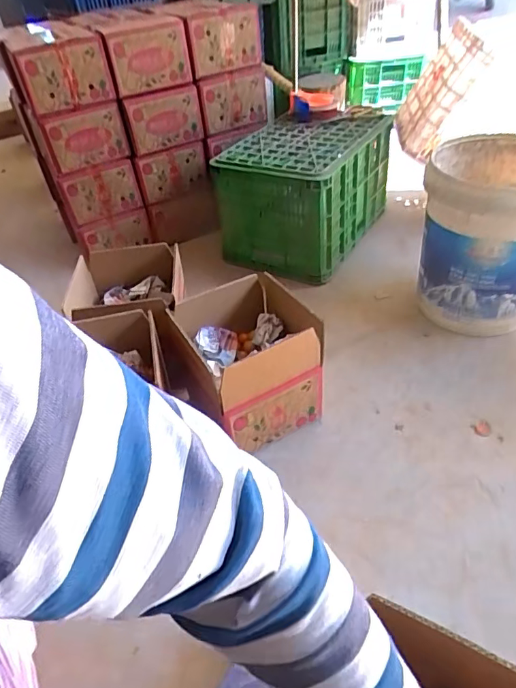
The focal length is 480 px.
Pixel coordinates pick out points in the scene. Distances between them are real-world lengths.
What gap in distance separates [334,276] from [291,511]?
106.3 centimetres

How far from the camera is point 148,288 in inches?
42.34

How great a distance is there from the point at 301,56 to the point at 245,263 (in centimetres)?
102.5

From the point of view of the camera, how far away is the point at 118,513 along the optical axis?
209 millimetres

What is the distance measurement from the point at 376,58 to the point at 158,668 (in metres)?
2.220

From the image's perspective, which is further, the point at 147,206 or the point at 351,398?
the point at 147,206

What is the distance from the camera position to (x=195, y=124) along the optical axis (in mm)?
1343

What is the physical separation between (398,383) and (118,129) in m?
0.951

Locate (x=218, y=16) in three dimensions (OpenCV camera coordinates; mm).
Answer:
(-101, -848, 1250)

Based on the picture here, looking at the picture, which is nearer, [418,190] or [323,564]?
[323,564]

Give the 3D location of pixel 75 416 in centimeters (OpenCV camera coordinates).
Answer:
(-7.1, 2.8, 19.0)

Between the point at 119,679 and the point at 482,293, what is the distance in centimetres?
95.0

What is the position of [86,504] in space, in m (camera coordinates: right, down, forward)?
(-0.070, 0.066, 0.198)

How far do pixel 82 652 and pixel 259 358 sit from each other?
495 millimetres

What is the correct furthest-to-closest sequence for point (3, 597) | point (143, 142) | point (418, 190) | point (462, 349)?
point (418, 190) → point (143, 142) → point (462, 349) → point (3, 597)

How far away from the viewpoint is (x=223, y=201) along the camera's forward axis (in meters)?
1.360

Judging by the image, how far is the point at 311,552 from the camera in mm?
293

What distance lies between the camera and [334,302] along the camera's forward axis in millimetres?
1227

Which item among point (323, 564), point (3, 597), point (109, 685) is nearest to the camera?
point (3, 597)

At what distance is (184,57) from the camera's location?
48.29 inches

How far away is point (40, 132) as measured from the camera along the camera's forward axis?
1220 millimetres

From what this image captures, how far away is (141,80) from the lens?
1.193 m
